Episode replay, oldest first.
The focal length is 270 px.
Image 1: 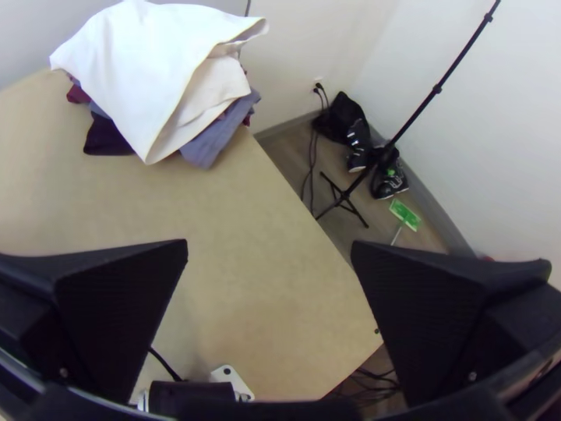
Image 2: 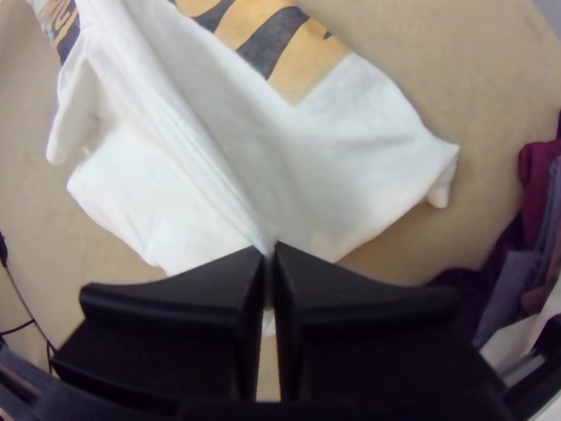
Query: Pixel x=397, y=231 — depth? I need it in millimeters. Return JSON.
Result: {"result_mm": 168}
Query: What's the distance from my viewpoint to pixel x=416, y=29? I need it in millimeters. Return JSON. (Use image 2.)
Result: {"result_mm": 143}
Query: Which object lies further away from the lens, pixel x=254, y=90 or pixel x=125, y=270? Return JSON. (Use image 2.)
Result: {"result": "pixel x=125, y=270"}
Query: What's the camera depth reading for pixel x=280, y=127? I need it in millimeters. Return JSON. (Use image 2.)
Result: {"result_mm": 128}
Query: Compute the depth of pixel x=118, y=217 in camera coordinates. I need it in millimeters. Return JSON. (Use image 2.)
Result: {"result_mm": 144}
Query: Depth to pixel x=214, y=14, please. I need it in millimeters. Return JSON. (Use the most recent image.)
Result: {"result_mm": 121}
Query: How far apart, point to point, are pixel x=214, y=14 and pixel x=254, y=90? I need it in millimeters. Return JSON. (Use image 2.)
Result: {"result_mm": 58}
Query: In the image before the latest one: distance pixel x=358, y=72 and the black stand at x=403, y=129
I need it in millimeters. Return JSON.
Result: {"result_mm": 830}
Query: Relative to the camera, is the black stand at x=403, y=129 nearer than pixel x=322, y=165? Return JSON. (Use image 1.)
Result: {"result": true}
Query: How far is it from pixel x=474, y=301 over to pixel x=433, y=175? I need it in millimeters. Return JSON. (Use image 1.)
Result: {"result_mm": 1803}
